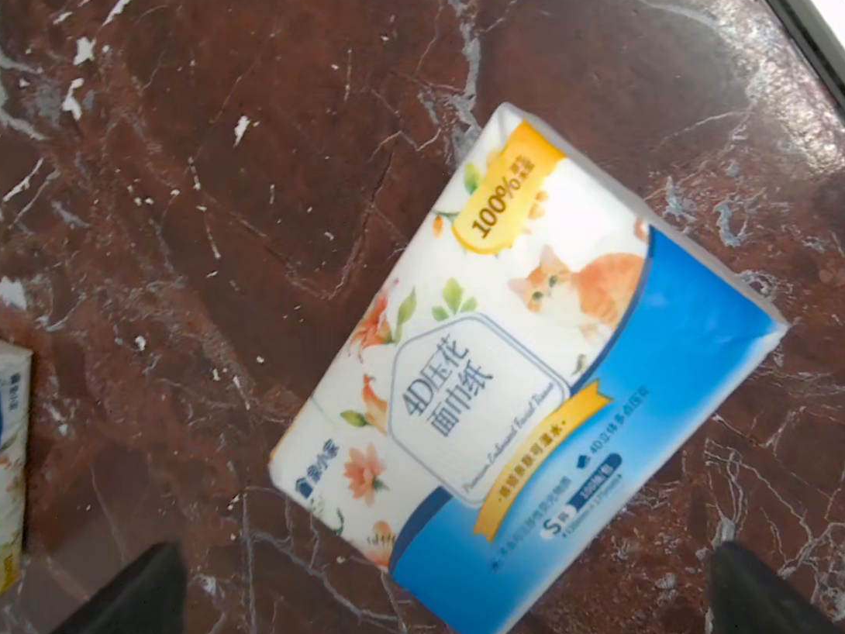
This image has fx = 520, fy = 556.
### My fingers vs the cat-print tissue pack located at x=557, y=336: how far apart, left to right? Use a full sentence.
Centering the tool tip on the cat-print tissue pack located at x=557, y=336 calls for a sideways translation of 2.5 cm right.

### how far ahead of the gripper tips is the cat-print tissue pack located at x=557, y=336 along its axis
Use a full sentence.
The approach-axis offset between the TCP and the cat-print tissue pack located at x=557, y=336 is 5.0 cm.

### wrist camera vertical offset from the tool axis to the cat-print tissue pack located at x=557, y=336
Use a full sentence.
Viewed through the wrist-mounted camera, the cat-print tissue pack located at x=557, y=336 is displaced vertically from the gripper's boresight by 1.3 cm up.

